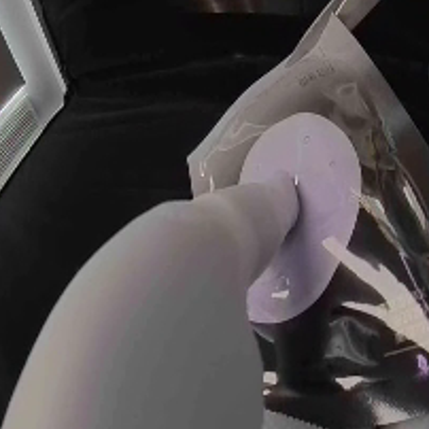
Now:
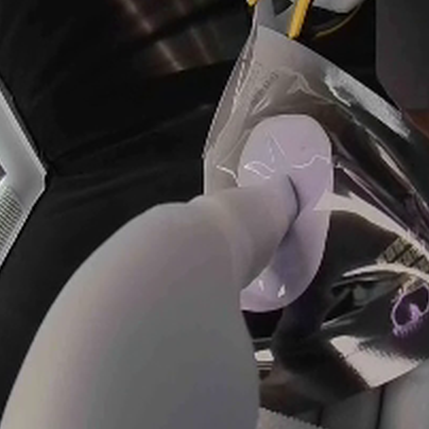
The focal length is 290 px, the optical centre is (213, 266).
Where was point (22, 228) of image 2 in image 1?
[35, 141]
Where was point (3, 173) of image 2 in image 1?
[22, 82]
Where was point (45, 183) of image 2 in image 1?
[65, 100]
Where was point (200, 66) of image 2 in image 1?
[239, 13]
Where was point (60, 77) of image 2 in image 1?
out of view
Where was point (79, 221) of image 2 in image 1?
[94, 145]
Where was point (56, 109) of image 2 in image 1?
[84, 26]
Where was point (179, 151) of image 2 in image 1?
[206, 95]
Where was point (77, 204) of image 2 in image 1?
[94, 127]
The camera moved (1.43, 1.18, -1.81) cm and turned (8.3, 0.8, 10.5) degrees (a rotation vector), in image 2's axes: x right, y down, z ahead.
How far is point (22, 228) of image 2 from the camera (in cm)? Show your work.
Match in image 1: (35, 141)
Lens distortion: too large to triangulate
Estimated depth ~ 137.6 cm
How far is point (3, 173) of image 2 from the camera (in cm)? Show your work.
Match in image 1: (22, 82)
Lens distortion: too large to triangulate
Estimated depth ~ 125.6 cm
